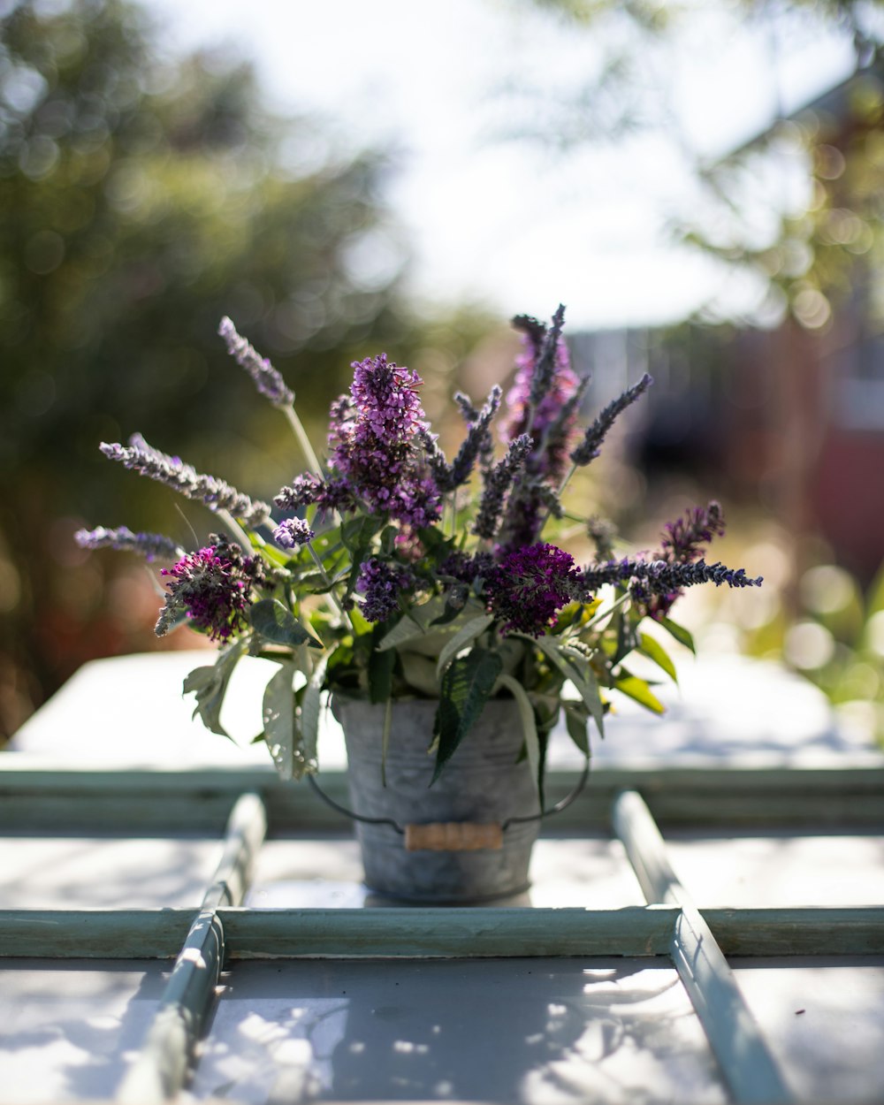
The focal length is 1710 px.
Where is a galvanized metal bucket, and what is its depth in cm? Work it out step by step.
Position in the image: (443, 813)
Edge pixels: (339, 697), (516, 893)
Apparent span = sqrt((516 - 339)^2 + (893 - 697)^2) = 264 px
True span ≈ 16.8 cm
Depth = focal length * true span / apparent span = 1710 * 16.8 / 264 = 108.8 cm
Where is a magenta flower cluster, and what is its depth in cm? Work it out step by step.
Position in the image: (376, 451)
Edge pixels: (365, 508), (393, 362)
Apparent span = sqrt((393 - 365)^2 + (508 - 362)^2) = 149 px
True span ≈ 8.6 cm
Depth = focal length * true span / apparent span = 1710 * 8.6 / 149 = 98.7 cm
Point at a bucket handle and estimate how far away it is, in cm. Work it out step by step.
Position in the image: (453, 830)
Edge pixels: (318, 796), (570, 803)
Apparent span = sqrt((570 - 318)^2 + (803 - 796)^2) = 252 px
True span ≈ 15.8 cm
Depth = focal length * true span / apparent span = 1710 * 15.8 / 252 = 107.2 cm
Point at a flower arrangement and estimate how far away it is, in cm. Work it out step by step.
Position in the image: (425, 561)
Edge pixels: (78, 539), (757, 583)
Apparent span = sqrt((757 - 78)^2 + (583 - 539)^2) = 680 px
True span ≈ 41.0 cm
Depth = focal length * true span / apparent span = 1710 * 41.0 / 680 = 103.1 cm
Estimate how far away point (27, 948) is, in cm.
101.4
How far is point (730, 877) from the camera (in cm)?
115.4
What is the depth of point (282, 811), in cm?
127.6
